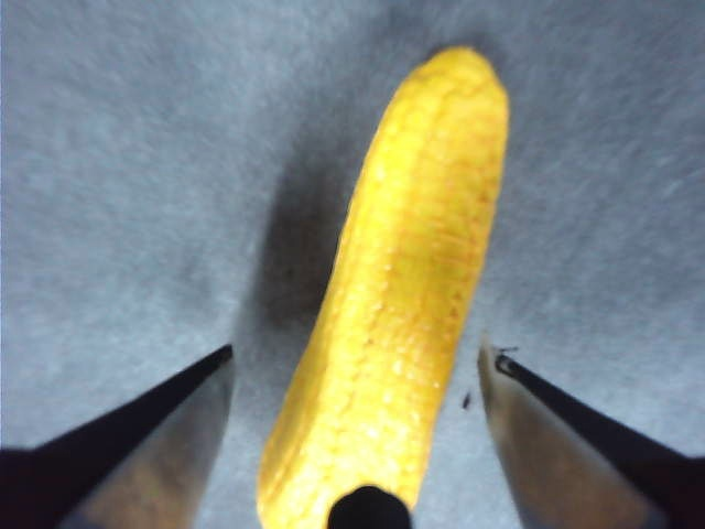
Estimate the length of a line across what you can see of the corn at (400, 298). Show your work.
Physical size ≈ 3.3 cm
Endpoints: (331, 278), (464, 317)
Size in pixels = √((464 - 331)² + (317 - 278)²) = 139 px
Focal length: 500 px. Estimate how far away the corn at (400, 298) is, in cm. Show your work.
Distance = focal length × physical size / size in pixels = 500 × 3.3 / 139 = 11.9 cm
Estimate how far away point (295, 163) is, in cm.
14.1
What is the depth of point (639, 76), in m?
0.142
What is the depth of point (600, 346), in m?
0.158
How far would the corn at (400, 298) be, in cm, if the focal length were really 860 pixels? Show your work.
Distance = focal length × physical size / size in pixels = 860 × 3.3 / 139 = 20.4 cm
